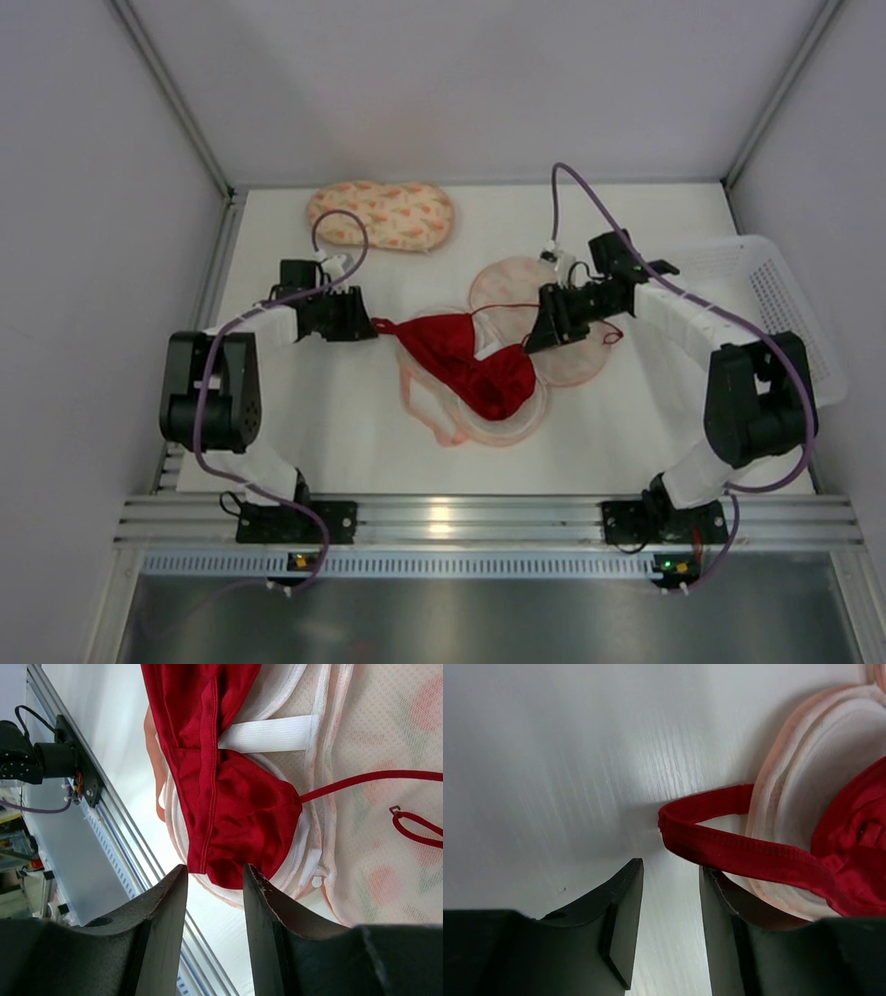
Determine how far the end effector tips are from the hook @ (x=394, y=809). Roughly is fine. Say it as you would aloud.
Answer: One hundred twenty-four millimetres
